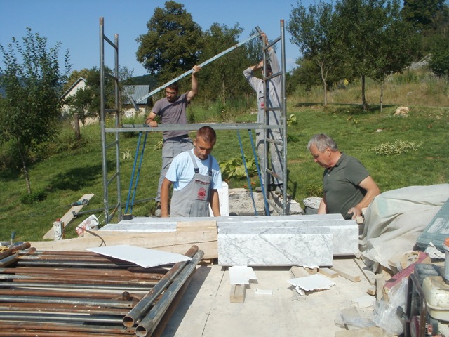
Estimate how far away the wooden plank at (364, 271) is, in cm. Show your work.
Opposite edges: (356, 258), (374, 284)
Physical size ~ 23.6 cm
Size in the image = sqrt((374 - 356)**2 + (284 - 258)**2) = 32 px
Focal length ~ 470 px
Distance from the camera = focal length * physical size / size in the image = 470 * 23.6 / 32 = 346.6 cm
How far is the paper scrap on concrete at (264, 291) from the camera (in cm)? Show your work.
Opposite edges: (254, 291), (272, 292)
Physical size ~ 12.3 cm
Size in the image = sqrt((272 - 254)**2 + (292 - 291)**2) = 18 px
Distance from the camera = focal length * physical size / size in the image = 470 * 12.3 / 18 = 321.2 cm
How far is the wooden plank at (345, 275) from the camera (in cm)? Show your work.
Opposite edges: (331, 269), (360, 279)
Physical size ~ 22.2 cm
Size in the image = sqrt((360 - 331)**2 + (279 - 269)**2) = 31 px
Distance from the camera = focal length * physical size / size in the image = 470 * 22.2 / 31 = 336.6 cm
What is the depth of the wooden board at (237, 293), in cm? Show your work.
Opposite edges: (237, 284), (237, 303)
Physical size ~ 12.4 cm
Size in the image = 303 - 284 = 19 px
Distance from the camera = focal length * physical size / size in the image = 470 * 12.4 / 19 = 306.7 cm
